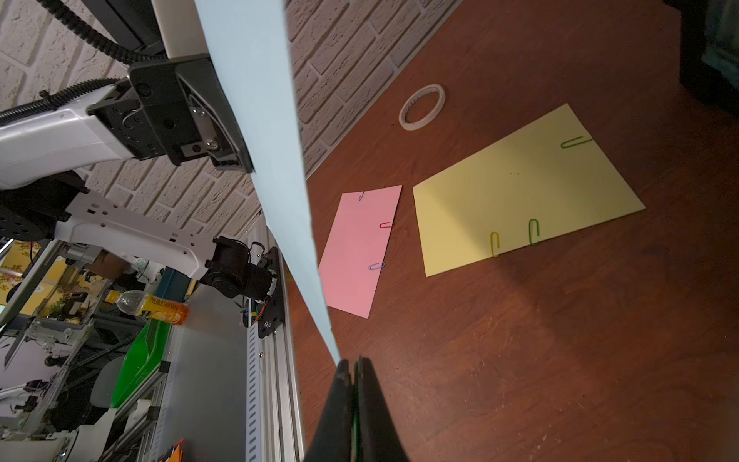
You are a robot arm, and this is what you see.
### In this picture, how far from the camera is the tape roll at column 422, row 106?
49.4 cm

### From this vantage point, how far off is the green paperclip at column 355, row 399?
7.6 cm

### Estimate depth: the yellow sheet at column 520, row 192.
30.2 cm

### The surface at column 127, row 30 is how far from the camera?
21.0 cm

